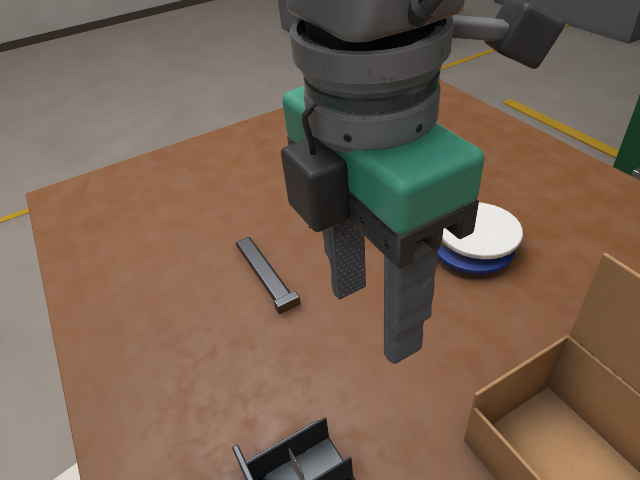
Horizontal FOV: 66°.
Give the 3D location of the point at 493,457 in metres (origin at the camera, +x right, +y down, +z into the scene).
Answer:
(0.175, 0.220, 0.500)

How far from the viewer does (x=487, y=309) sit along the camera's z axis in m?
0.682

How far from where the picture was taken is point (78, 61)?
3807 millimetres

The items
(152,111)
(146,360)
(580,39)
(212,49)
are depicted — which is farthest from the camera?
(212,49)

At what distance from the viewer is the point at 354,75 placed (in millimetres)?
194

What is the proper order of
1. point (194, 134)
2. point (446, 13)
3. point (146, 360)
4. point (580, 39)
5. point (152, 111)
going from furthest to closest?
point (580, 39)
point (152, 111)
point (194, 134)
point (146, 360)
point (446, 13)

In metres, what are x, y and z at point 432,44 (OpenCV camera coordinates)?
(0.044, -0.076, 0.193)

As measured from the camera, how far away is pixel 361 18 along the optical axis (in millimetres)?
176

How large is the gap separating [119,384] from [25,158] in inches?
102.56

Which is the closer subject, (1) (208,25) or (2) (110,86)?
(2) (110,86)

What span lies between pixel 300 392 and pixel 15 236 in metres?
2.122

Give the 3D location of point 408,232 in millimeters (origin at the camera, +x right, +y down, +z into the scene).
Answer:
(39, -3, 218)

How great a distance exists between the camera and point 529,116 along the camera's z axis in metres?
2.644

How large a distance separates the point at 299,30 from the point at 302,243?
1.978 ft

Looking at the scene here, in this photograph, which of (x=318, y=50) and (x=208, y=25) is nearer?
(x=318, y=50)

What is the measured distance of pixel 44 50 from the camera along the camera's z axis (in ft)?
13.308

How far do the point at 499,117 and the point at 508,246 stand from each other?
1.503 feet

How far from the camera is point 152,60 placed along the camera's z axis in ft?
12.130

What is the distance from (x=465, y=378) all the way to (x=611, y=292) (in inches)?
8.50

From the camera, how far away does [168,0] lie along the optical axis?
4.753 m

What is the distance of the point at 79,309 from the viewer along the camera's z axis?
2.442 feet

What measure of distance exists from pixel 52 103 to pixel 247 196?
2.974 meters
